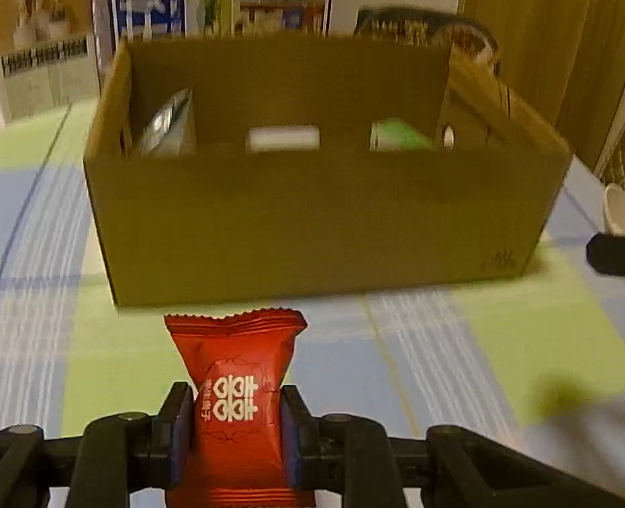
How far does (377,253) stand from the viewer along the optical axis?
34.9cm

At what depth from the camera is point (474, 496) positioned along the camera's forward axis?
7.1cm

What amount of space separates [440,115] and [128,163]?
0.370 metres

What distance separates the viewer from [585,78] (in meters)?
0.903

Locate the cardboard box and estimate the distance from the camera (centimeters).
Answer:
(314, 222), 31.6 centimeters

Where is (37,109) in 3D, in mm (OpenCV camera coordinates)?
(-332, -184, 533)

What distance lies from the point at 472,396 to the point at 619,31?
3.133ft

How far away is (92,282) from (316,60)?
0.287 m

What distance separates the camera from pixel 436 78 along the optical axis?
1.614 ft

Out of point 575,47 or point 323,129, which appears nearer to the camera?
point 323,129

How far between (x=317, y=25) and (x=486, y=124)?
28.4cm

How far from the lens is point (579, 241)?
0.467 meters

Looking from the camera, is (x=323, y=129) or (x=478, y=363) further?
(x=323, y=129)

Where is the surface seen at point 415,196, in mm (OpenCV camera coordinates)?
(67, -37, 319)

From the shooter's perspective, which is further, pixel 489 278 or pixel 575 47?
pixel 575 47

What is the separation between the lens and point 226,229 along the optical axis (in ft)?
1.001

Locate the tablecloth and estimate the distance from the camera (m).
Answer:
(12, 331), 0.308 m

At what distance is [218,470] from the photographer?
0.420ft

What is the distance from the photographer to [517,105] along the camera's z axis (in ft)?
1.258

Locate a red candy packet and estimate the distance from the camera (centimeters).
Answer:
(237, 411), 13.6 centimeters
